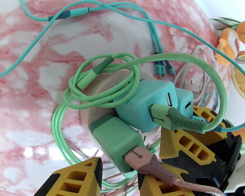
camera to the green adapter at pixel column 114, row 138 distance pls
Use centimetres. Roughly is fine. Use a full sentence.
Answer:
Seen from the camera, the green adapter at pixel column 114, row 138 lies at a depth of 8 centimetres.
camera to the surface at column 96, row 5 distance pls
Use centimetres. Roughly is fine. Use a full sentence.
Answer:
Seen from the camera, the surface at column 96, row 5 lies at a depth of 12 centimetres.
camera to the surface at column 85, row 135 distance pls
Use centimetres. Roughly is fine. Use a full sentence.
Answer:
Seen from the camera, the surface at column 85, row 135 lies at a depth of 14 centimetres.
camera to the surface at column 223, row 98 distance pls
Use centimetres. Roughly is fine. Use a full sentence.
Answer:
Seen from the camera, the surface at column 223, row 98 lies at a depth of 5 centimetres.
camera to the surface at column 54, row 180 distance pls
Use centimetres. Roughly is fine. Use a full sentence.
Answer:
Seen from the camera, the surface at column 54, row 180 lies at a depth of 5 centimetres.
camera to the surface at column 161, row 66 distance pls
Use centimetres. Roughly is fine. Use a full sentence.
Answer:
Seen from the camera, the surface at column 161, row 66 lies at a depth of 17 centimetres.
